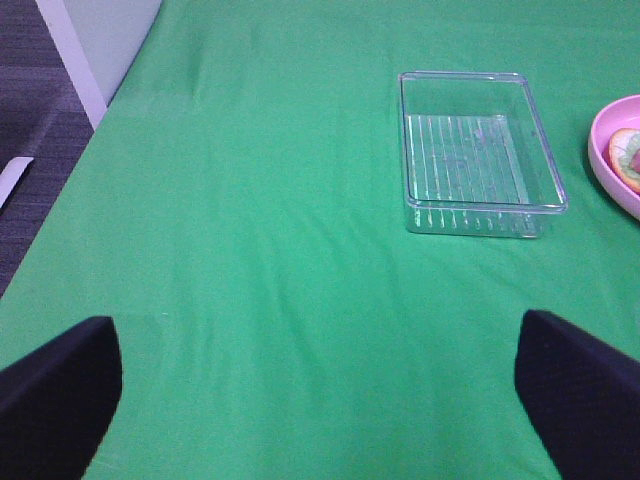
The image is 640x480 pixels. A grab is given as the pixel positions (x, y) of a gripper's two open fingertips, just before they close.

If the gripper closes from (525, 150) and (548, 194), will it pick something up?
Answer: No

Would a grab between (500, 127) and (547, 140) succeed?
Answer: Yes

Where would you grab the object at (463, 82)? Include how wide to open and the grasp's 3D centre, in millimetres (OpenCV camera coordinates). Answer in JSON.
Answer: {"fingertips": [[503, 165], [570, 177]], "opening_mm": 60, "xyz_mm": [208, -44, 474]}

